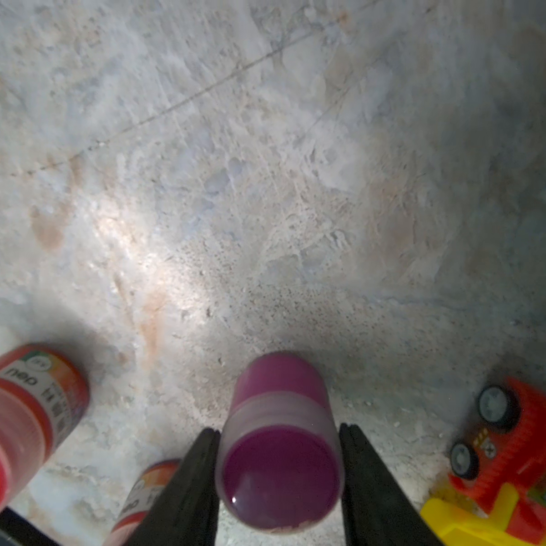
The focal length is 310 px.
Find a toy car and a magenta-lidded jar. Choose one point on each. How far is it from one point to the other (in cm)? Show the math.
Toy car: at (538, 446), depth ≈ 9.3 cm
Magenta-lidded jar: at (280, 476), depth ≈ 7.4 cm
Gap across the image ≈ 7.9 cm
Depth gap = 9.3 − 7.4 = 1.9 cm
Distance = √(gap across the image² + depth gap²) = √(7.9² + 1.9²) = 8.1 cm
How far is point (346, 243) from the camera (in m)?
0.098
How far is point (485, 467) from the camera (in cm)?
10.1
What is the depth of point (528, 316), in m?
0.104
